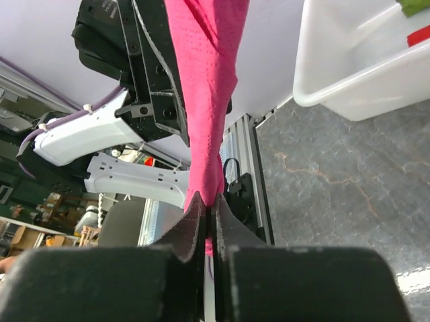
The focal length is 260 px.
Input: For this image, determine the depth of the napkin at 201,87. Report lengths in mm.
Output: 88 millimetres.
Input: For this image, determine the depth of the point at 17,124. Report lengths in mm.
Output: 654 millimetres.
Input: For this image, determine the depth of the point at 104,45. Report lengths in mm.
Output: 245 millimetres.
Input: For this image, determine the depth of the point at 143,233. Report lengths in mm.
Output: 980 millimetres.
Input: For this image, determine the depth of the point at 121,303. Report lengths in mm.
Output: 30 millimetres.
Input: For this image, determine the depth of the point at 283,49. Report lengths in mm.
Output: 626 millimetres.
